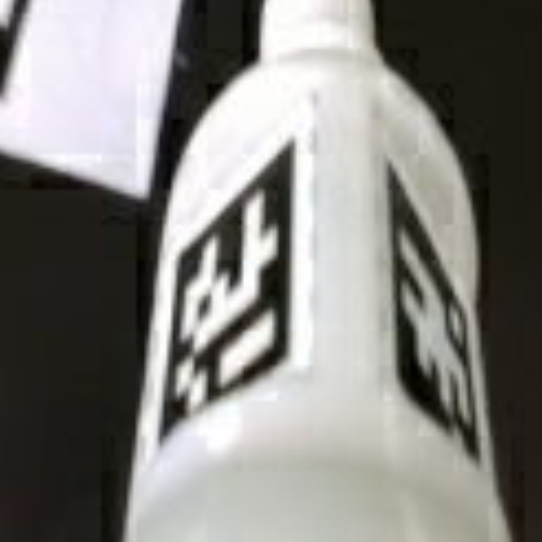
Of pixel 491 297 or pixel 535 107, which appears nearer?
pixel 491 297

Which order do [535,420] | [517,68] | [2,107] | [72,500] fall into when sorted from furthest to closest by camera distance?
[517,68] > [2,107] > [535,420] > [72,500]

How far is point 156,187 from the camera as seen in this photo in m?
0.22

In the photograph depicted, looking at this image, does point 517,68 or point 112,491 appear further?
point 517,68

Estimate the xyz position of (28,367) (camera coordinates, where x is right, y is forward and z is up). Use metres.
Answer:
(-0.070, 0.199, -0.016)

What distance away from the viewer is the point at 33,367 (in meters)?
0.20

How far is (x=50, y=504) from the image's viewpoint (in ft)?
0.61

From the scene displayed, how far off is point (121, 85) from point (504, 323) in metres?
0.13

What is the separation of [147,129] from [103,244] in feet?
0.10

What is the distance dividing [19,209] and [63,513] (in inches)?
2.41

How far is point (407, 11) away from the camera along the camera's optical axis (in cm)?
26.1

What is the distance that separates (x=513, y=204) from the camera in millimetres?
234

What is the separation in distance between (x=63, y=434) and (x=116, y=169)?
2.17 inches

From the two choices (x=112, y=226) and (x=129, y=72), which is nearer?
(x=112, y=226)

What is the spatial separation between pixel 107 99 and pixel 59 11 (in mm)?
29

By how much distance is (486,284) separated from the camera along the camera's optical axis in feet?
0.73

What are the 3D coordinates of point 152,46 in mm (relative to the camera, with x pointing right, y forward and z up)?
(-42, 244, 44)

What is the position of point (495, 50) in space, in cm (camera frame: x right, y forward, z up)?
(8.1, 25.7, 4.5)

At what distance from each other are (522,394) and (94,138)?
142 millimetres

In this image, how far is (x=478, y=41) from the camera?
258 mm

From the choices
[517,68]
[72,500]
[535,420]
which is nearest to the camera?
[72,500]

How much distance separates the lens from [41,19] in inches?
9.56

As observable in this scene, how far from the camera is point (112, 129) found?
230 millimetres
